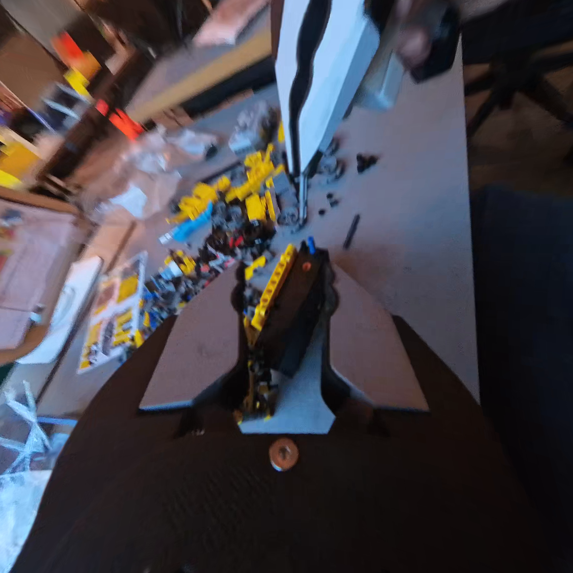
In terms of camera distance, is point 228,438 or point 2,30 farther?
point 2,30

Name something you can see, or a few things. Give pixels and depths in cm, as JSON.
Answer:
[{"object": "thin grey axle", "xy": [302, 198], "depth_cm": 14.6}]

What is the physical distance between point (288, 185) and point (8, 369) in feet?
7.342

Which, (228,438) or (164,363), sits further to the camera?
(164,363)

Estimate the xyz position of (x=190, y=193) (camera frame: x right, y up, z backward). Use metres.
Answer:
(-0.187, 0.180, -0.468)

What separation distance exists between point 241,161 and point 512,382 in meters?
0.471

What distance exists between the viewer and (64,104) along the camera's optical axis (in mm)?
1467

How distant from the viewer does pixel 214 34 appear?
1.613ft

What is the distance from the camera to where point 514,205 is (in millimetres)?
287

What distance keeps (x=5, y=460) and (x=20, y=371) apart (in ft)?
0.984

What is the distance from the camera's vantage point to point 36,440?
27.1 centimetres

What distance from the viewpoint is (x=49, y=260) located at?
415 mm

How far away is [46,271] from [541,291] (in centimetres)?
67.6

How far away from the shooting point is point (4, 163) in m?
1.325

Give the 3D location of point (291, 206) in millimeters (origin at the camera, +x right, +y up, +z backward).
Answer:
(6, 98, -298)

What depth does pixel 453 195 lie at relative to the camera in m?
0.226

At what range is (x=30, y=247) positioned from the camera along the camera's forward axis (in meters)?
0.412

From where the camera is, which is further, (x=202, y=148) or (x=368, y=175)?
(x=202, y=148)
